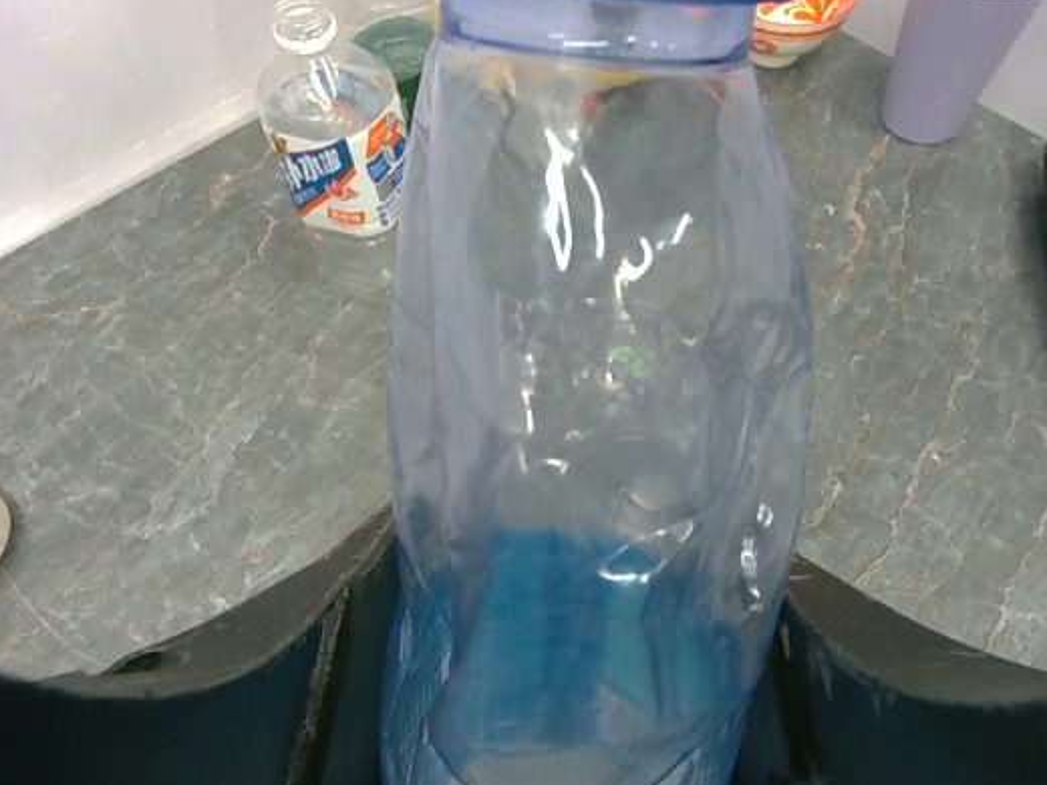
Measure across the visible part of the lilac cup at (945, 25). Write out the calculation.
Actual size ≈ 7.7 cm
Edges: (908, 3), (1002, 61)
Size in the image = √((1002 − 908)² + (61 − 3)²) = 110 px
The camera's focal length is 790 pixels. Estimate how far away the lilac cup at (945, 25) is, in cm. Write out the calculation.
Distance = focal length × actual size ÷ size in the image = 790 × 7.7 ÷ 110 = 55.3 cm
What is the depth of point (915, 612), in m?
0.419
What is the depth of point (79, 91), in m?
0.556
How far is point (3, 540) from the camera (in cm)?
43.5
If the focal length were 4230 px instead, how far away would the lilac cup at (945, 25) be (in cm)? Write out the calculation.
Distance = focal length × actual size ÷ size in the image = 4230 × 7.7 ÷ 110 = 296.1 cm
